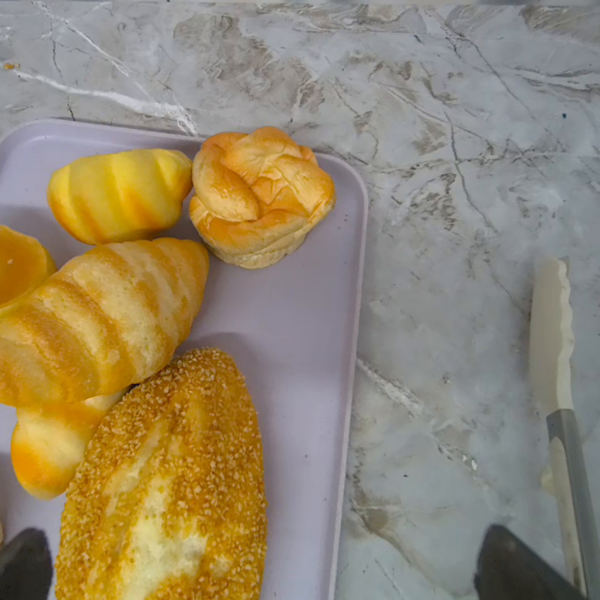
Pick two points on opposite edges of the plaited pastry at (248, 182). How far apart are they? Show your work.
Real size ≈ 8.3 cm
Endpoints: (216, 135), (295, 249)
Size in pixels = √((295 − 216)² + (249 − 135)²) = 139 px
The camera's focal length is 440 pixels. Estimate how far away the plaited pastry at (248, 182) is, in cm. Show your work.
Distance from the camera = focal length × real size ÷ size in pixels = 440 × 8.3 ÷ 139 = 26.3 cm
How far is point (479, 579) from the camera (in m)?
0.095
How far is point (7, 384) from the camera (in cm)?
18.3
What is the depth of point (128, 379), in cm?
21.7
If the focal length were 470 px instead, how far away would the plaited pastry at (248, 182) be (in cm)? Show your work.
Distance from the camera = focal length × real size ÷ size in pixels = 470 × 8.3 ÷ 139 = 28.1 cm
